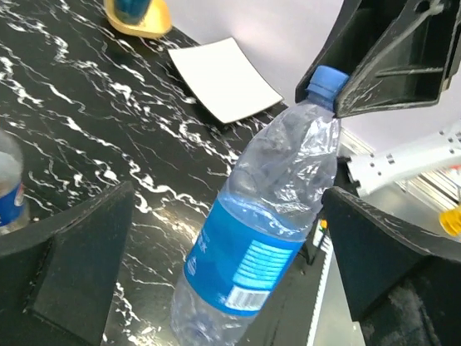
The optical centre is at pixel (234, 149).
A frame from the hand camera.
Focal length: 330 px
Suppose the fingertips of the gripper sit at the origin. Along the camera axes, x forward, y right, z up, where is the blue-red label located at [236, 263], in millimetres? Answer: (56, 3, -53)
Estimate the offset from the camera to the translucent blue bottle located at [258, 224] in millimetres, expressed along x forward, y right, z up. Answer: (203, 15, -47)
